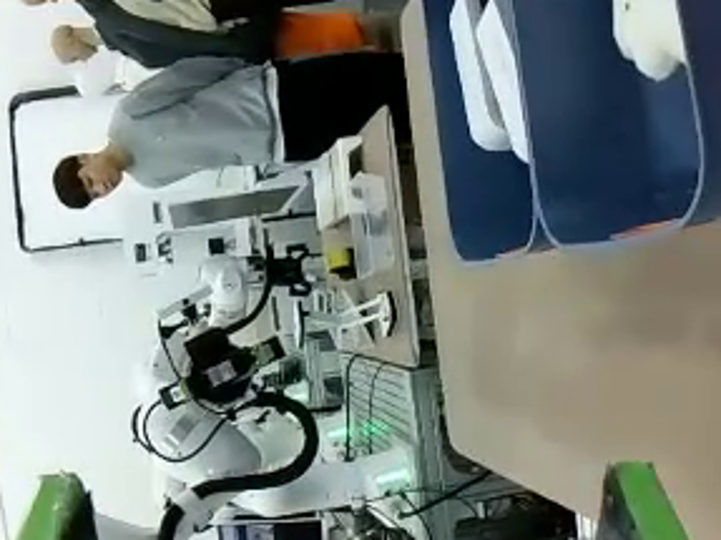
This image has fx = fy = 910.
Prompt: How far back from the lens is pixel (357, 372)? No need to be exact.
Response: It's roughly 270 cm from the lens.

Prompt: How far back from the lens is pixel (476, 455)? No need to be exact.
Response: It's roughly 110 cm from the lens.

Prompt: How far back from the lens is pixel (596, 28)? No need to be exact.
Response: It's roughly 58 cm from the lens.

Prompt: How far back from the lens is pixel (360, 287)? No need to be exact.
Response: It's roughly 245 cm from the lens.

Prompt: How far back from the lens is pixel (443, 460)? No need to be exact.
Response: It's roughly 215 cm from the lens.

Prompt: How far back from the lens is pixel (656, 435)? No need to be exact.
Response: It's roughly 64 cm from the lens.

